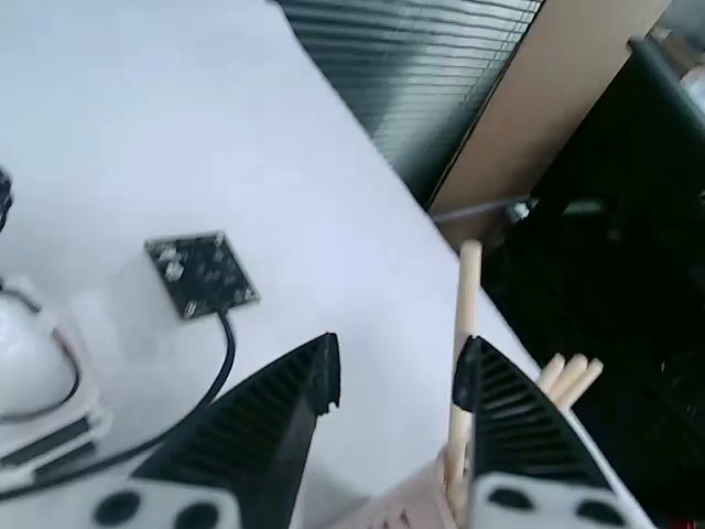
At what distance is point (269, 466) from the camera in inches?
3.38

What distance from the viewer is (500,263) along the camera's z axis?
0.734 m

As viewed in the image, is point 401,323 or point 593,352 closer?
point 401,323

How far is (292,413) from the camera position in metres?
0.100

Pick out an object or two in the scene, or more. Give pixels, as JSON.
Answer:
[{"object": "upright chopstick", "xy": [463, 332]}, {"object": "board", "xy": [204, 277]}]

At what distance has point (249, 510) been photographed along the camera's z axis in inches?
3.05

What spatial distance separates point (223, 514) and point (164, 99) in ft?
1.401

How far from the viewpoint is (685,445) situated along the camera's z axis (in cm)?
57.0

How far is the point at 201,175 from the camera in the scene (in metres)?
0.400

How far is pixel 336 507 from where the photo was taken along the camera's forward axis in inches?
11.77

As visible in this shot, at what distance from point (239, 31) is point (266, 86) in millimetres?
87

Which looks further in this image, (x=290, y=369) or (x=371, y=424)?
(x=371, y=424)

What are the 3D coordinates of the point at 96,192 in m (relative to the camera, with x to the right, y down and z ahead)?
(-0.187, -0.051, 0.351)

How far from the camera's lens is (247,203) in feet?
1.326

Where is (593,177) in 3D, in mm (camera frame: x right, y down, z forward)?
(286, -107, 617)

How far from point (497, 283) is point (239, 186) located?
0.455 m

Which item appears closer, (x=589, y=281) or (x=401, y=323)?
(x=401, y=323)

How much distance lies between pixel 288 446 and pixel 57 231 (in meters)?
0.297
